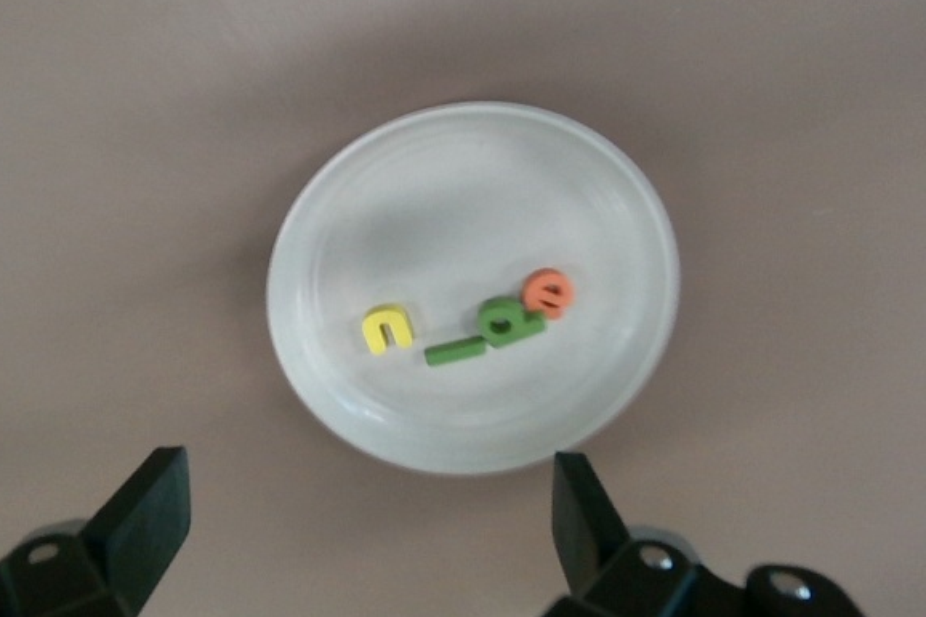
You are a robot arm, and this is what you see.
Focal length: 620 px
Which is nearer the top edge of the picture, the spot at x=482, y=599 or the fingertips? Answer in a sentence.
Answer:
The fingertips are nearer the top of the picture than the spot at x=482, y=599.
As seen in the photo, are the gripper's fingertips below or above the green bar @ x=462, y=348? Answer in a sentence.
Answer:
The gripper's fingertips appear below the green bar @ x=462, y=348 in the photo.
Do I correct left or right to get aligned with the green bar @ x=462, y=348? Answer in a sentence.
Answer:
Compared with the jaws, the green bar @ x=462, y=348 is off to the right.
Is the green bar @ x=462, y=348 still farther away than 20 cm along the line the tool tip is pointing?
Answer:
nope
